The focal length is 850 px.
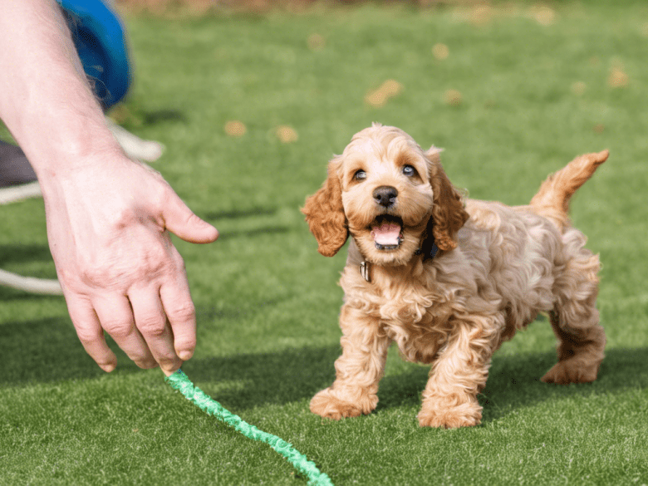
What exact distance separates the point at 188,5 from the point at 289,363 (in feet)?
44.0

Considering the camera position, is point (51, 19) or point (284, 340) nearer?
point (51, 19)

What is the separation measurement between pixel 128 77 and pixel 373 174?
136 centimetres

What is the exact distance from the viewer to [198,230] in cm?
222

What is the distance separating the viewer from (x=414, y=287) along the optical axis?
11.6ft

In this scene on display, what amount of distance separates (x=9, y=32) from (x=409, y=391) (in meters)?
2.60

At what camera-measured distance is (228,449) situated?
125 inches

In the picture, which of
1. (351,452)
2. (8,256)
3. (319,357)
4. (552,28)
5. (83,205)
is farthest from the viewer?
(552,28)

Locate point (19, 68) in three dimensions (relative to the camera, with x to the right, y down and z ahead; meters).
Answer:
(-0.78, -0.45, 2.19)

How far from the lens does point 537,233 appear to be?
400 cm

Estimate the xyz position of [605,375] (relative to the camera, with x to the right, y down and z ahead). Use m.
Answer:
(1.47, 0.69, 4.39)

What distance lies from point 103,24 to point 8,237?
4.21m

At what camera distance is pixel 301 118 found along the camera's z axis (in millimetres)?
10995

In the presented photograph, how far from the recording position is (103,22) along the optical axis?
3.66 metres

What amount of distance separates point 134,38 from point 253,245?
807 cm

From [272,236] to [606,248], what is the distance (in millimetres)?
2880

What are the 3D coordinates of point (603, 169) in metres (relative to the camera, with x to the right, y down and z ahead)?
(3.05, -0.80, 9.18)

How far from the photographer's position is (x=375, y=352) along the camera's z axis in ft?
12.3

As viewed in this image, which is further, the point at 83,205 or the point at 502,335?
the point at 502,335

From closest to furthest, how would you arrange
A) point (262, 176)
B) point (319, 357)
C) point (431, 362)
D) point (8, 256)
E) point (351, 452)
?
1. point (351, 452)
2. point (431, 362)
3. point (319, 357)
4. point (8, 256)
5. point (262, 176)

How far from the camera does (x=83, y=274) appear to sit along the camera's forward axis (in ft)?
7.00

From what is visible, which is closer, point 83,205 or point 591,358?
point 83,205

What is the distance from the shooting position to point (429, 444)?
328cm
